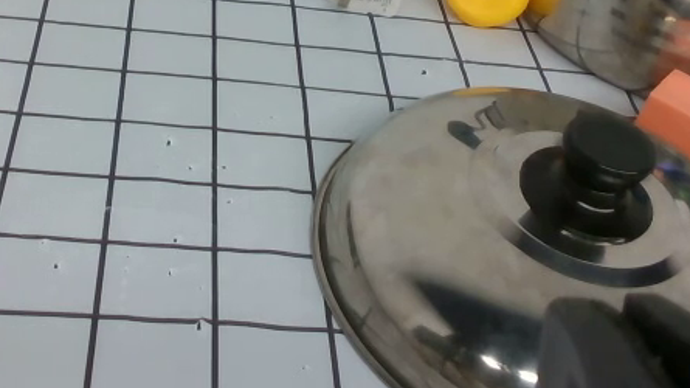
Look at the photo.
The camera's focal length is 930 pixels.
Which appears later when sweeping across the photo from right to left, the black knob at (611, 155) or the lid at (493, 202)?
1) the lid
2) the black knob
1
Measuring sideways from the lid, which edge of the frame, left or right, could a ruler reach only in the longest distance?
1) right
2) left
2
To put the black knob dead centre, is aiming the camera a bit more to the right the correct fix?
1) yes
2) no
1
